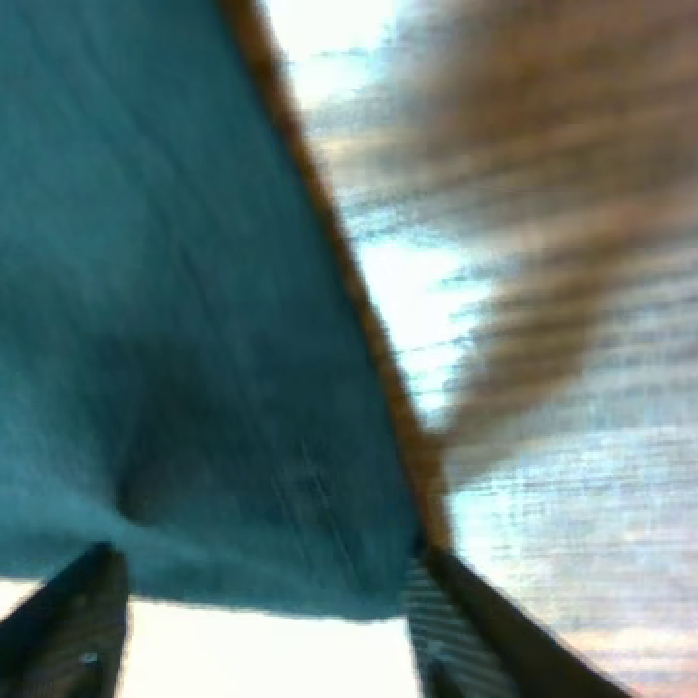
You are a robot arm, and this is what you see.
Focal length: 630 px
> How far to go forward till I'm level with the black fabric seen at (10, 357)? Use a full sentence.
Projected onto the approach axis, the distance from the fingertips to the black fabric seen at (10, 357) comes to 1.6 cm.
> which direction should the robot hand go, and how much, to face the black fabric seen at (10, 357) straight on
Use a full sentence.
Getting the TCP in line with the black fabric seen at (10, 357) takes 4.0 cm left and 2.9 cm up.
